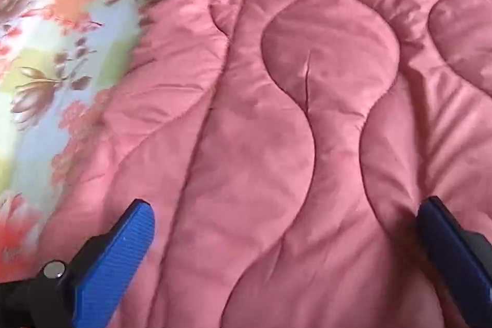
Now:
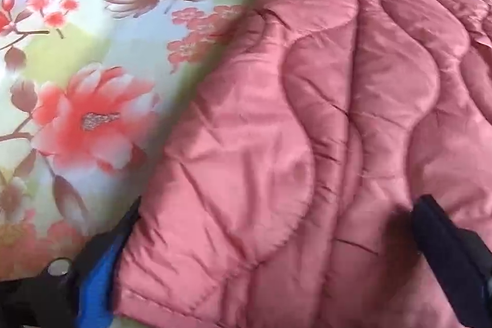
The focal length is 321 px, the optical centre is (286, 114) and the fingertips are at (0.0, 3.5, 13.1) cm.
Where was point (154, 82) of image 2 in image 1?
[40, 211]
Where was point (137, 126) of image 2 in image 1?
[30, 261]
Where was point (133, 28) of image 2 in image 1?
[32, 141]
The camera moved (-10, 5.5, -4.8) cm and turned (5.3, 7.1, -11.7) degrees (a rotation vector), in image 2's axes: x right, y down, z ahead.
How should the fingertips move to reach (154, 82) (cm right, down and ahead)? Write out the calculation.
Same point in image 1: (40, 211)
Lens distortion: too large to triangulate
Depth by eye ≈ 17.0 cm
Right of the camera ≈ -7.5 cm
Down from the camera ≈ -1.8 cm
Offset = (right, down, depth) − fingertips = (-7.5, -1.8, 17.0) − (0.0, 3.5, 13.1) = (-7.5, -5.3, 3.9) cm
Is that point where the fingertips would close? no
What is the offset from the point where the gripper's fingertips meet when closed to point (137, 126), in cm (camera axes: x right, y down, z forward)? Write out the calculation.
Same point in image 1: (30, 261)
Lens distortion: too large to triangulate
Depth by eye ≈ 14.8 cm
Right of the camera ≈ -7.4 cm
Down from the camera ≈ 0.6 cm
Offset = (right, down, depth) − fingertips = (-7.4, 0.6, 14.8) − (0.0, 3.5, 13.1) = (-7.4, -2.9, 1.7) cm
Is that point where the fingertips would close? no
